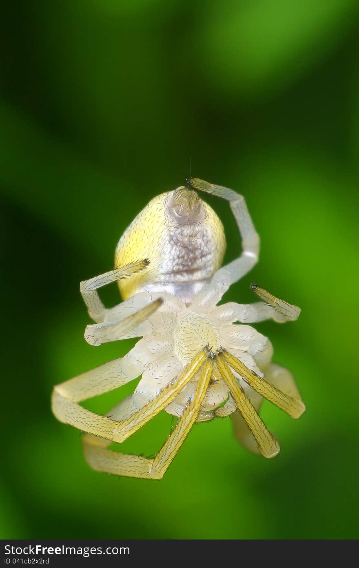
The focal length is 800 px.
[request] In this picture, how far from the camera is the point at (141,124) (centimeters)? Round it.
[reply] 3 cm
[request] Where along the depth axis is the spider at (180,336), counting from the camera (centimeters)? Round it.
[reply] 3 cm
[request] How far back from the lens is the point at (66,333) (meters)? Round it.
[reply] 0.04 m
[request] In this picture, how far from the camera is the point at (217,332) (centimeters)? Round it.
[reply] 3 cm
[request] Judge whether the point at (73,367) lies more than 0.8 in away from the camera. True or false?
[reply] true
